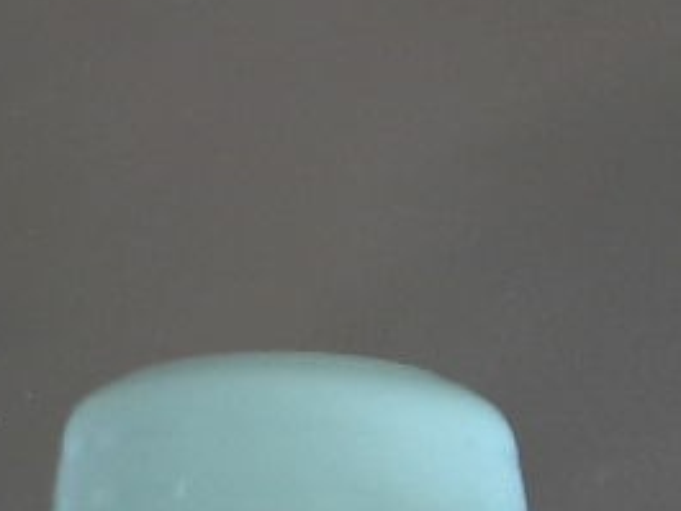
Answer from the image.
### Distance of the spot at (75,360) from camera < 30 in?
Yes.

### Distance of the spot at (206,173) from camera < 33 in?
Yes.

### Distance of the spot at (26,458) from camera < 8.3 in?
No.

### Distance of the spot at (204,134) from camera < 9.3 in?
No.

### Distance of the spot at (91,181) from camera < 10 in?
No.

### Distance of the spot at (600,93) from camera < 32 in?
Yes.

